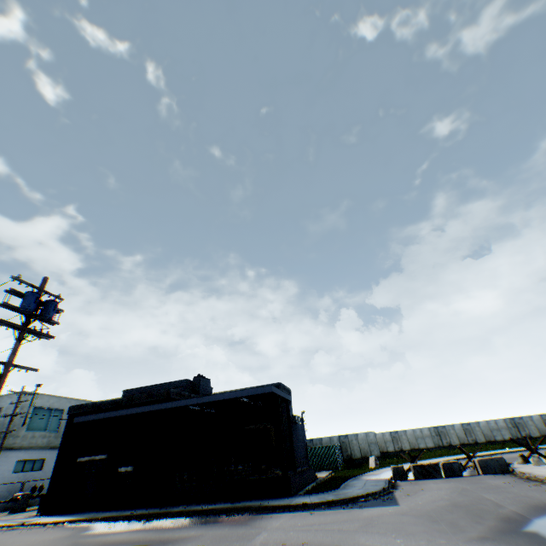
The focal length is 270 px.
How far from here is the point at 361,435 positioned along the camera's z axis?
36781mm

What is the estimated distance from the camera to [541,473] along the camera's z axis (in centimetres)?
1439

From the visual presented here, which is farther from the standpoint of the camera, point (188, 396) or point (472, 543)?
point (188, 396)

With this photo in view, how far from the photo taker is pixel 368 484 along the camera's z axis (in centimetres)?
1739

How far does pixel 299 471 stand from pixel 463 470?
481 inches

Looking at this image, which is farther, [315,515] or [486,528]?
[315,515]

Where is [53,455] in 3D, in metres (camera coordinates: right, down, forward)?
(-24.08, 20.06, 29.92)

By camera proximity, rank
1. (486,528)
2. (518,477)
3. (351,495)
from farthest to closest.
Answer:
(518,477)
(351,495)
(486,528)

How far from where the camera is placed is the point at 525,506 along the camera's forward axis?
9.82 meters

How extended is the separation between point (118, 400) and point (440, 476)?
962 inches

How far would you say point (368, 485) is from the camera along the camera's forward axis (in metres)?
17.1

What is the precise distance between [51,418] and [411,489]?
3627cm

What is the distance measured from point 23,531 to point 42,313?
48.6 ft

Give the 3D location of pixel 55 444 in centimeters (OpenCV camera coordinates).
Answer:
(-2411, 1899, 3031)

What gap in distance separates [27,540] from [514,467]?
27955mm

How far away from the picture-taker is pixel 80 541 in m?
11.9

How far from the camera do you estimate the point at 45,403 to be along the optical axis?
30.3m

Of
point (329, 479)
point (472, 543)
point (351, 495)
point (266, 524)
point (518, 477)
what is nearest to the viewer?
point (472, 543)

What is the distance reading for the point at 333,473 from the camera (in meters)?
29.0

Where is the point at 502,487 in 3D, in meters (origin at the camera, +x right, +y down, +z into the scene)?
(11.14, 10.43, 13.27)

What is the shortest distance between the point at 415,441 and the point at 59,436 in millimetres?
50042

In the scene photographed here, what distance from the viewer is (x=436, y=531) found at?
324 inches

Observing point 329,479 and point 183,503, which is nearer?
point 183,503
